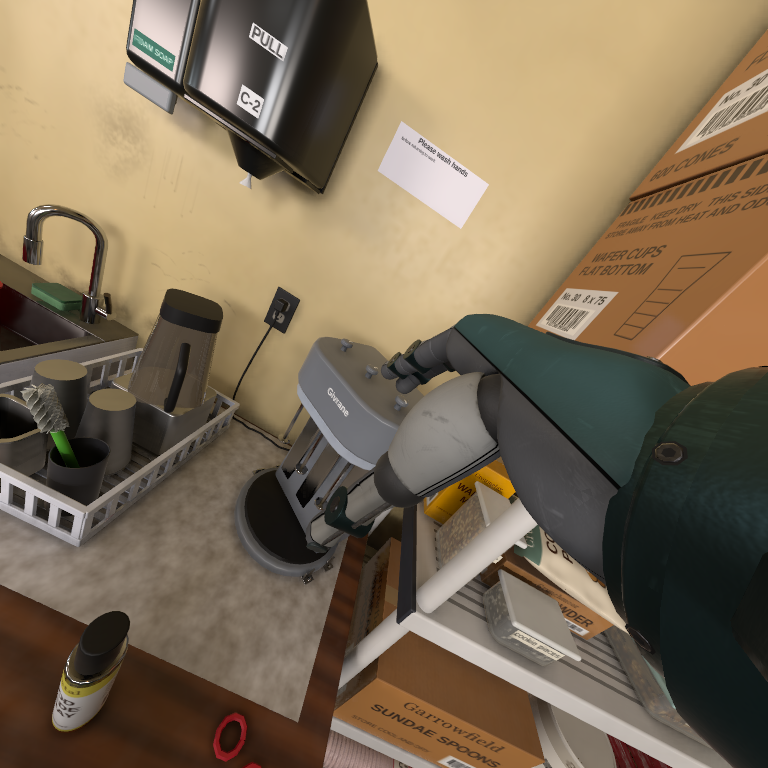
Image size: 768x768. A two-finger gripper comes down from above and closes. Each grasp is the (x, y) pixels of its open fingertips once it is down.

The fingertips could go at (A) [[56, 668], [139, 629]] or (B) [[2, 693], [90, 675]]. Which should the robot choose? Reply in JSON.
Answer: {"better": "A", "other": "finger_hits_object"}

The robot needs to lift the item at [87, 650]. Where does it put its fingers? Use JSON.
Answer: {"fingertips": [[61, 657], [135, 643]]}

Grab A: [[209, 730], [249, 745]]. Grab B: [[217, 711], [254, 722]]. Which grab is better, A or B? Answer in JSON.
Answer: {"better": "A", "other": "slips"}

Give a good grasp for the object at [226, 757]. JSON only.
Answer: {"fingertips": [[209, 732], [250, 739]]}

